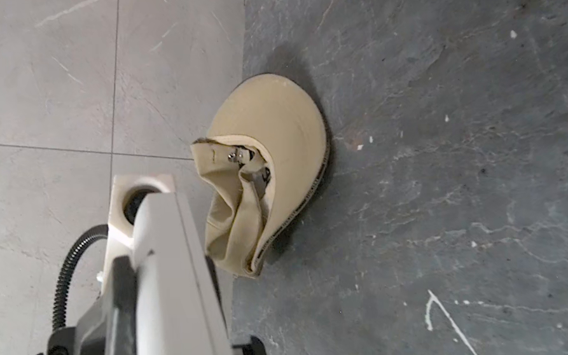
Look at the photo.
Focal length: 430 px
Seen from the camera, point column 63, row 0 lies further off than point column 374, row 308 by about twenty-two centimetres.
The image puts point column 16, row 123 at a depth of fifty-four centimetres.
Subtracting the depth of point column 86, row 350 from that of point column 383, row 303 gives twenty-two centimetres.
Point column 434, row 288 appears at a camera distance of thirty-two centimetres.
The estimated depth of point column 346, row 156 from the camera is forty-one centimetres.
The estimated distance from point column 86, row 350 to point column 374, row 308 is twenty-seven centimetres.
